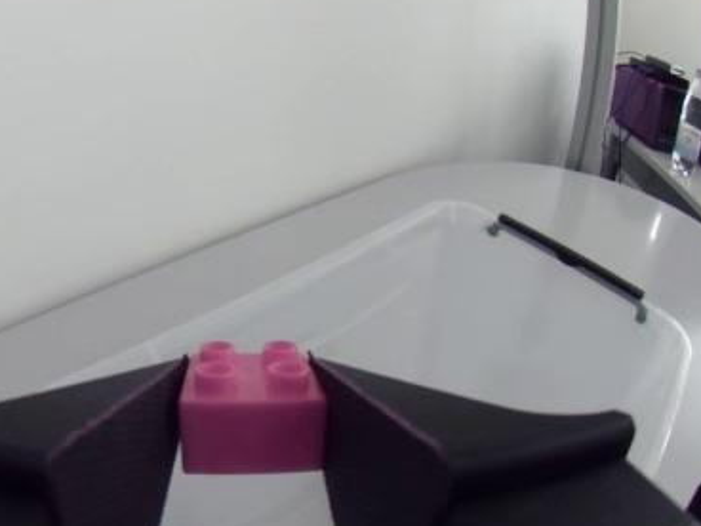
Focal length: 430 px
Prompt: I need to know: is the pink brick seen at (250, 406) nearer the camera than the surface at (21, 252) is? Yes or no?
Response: Yes.

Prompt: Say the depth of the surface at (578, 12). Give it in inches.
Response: The depth is 44.5in.

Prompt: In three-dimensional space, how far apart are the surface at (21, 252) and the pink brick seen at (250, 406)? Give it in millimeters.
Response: It comes to 437mm.

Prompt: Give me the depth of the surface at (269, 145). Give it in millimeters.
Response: Approximately 547mm.

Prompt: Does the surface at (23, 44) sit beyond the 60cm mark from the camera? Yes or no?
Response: No.

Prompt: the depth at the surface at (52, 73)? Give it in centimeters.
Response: I'd say 31.5cm.

